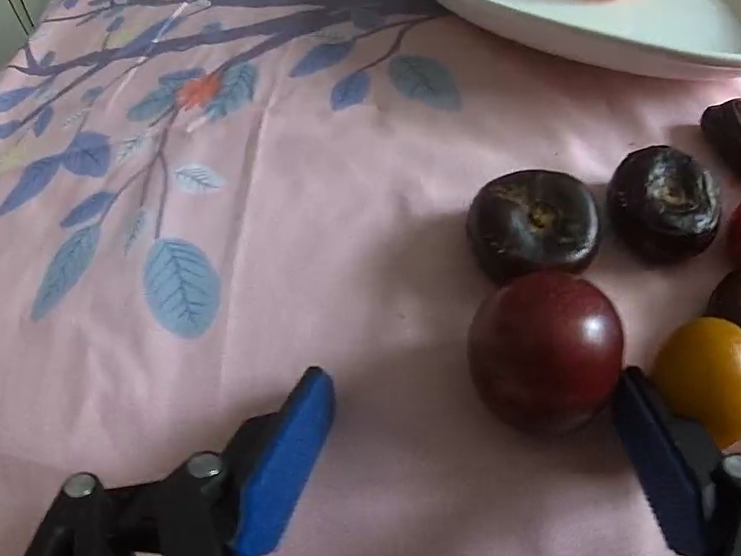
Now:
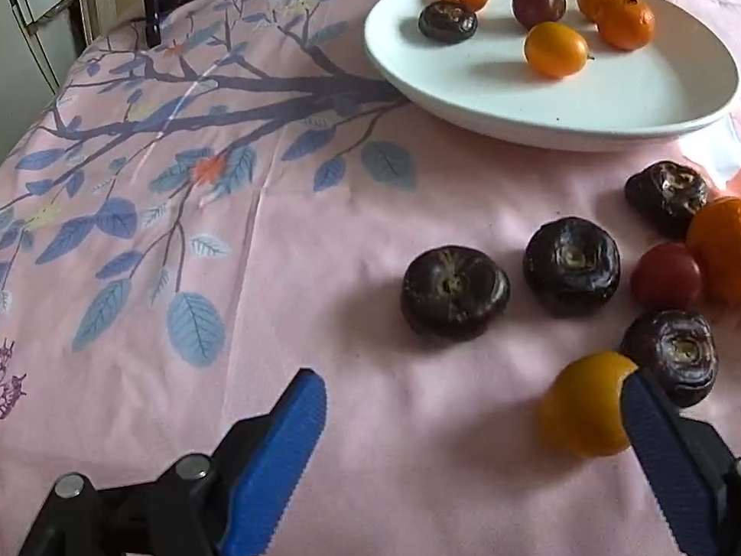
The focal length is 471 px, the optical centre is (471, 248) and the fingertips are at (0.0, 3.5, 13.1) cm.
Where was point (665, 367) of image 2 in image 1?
out of view
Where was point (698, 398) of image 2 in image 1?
out of view
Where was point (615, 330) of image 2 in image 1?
[703, 289]
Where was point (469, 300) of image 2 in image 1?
[562, 236]
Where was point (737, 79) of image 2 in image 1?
out of view
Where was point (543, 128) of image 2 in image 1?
[619, 41]
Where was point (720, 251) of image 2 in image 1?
out of view
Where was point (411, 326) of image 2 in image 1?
[485, 271]
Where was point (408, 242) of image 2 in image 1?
[457, 169]
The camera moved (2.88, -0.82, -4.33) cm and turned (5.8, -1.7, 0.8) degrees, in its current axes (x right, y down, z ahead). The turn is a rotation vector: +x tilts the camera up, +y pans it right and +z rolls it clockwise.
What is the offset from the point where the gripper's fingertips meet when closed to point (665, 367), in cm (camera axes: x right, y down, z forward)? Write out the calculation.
Match in image 1: out of view, so can't triangulate
Depth ≈ 15.5 cm
Right of the camera ≈ 7.0 cm
Down from the camera ≈ 4.3 cm
From the fingertips = (right, down, depth) - fingertips = (7.0, 4.3, 15.5) - (0.0, 3.5, 13.1) = (7.0, 0.8, 2.4) cm
If I closed now, would that point be between the fingertips? no
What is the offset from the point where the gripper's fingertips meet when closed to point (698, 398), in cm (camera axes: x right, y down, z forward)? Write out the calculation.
Match in image 1: out of view, so can't triangulate
Depth ≈ 15.2 cm
Right of the camera ≈ 8.3 cm
Down from the camera ≈ 5.5 cm
From the fingertips = (right, down, depth) - fingertips = (8.3, 5.5, 15.2) - (0.0, 3.5, 13.1) = (8.3, 2.0, 2.1) cm
If I closed now, would that point be between the fingertips? no
